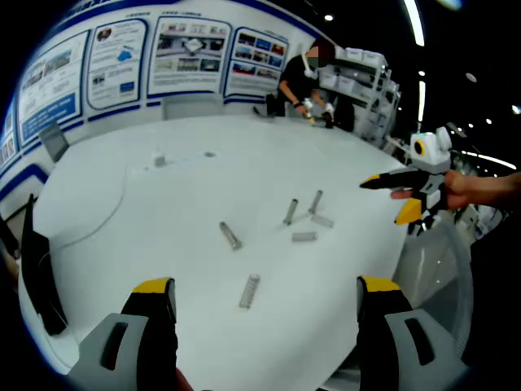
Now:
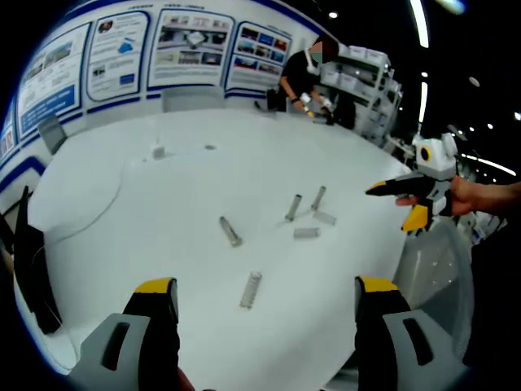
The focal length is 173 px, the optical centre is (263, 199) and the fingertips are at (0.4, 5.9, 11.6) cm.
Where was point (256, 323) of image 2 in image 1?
[255, 324]
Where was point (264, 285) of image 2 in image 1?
[263, 286]
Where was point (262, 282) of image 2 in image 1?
[261, 283]
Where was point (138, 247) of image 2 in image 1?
[140, 251]
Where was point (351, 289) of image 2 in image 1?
[352, 289]
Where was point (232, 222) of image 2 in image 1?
[232, 227]
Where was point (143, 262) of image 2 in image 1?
[145, 266]
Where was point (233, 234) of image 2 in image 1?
[233, 238]
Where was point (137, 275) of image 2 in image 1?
[137, 277]
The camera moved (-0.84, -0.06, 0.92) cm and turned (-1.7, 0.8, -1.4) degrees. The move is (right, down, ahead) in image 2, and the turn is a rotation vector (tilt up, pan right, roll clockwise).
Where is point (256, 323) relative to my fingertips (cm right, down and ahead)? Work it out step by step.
Match in image 1: (255, 324)
Lens distortion: too large to triangulate
Estimated depth ≈ 17.5 cm
Right of the camera ≈ -0.9 cm
Down from the camera ≈ 15.5 cm
Offset = (right, down, depth) − fingertips = (-0.9, 15.5, 17.5) − (0.4, 5.9, 11.6) = (-1.3, 9.6, 5.9) cm
Between the fingers? no
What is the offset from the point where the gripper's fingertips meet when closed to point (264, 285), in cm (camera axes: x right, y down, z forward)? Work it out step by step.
Match in image 1: (263, 286)
Lens distortion: small
Without the rotation = (263, 286) rotated by (1.7, -0.8, 1.4) degrees = (259, 280)
Parallax in x = 259 − 264 = -5 px, too small to triangulate
Estimated depth ≈ 22.1 cm
Right of the camera ≈ 0.2 cm
Down from the camera ≈ 12.1 cm
Offset = (right, down, depth) − fingertips = (0.2, 12.1, 22.1) − (0.4, 5.9, 11.6) = (-0.2, 6.2, 10.5) cm
Between the fingers? no
